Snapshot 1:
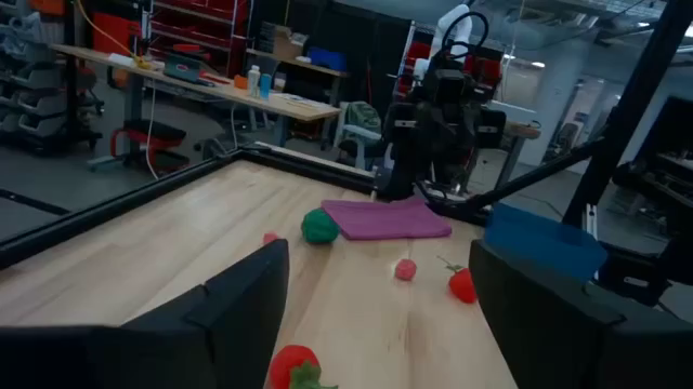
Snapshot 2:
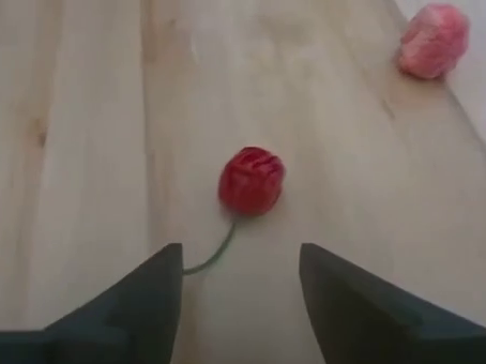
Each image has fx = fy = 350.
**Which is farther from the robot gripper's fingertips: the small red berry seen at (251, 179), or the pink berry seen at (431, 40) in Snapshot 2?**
the pink berry

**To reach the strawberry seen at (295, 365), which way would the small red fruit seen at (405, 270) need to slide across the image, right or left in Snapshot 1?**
left

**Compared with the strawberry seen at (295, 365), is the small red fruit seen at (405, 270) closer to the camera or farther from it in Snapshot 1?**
farther

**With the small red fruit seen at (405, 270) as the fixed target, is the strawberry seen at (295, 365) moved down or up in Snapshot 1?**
up

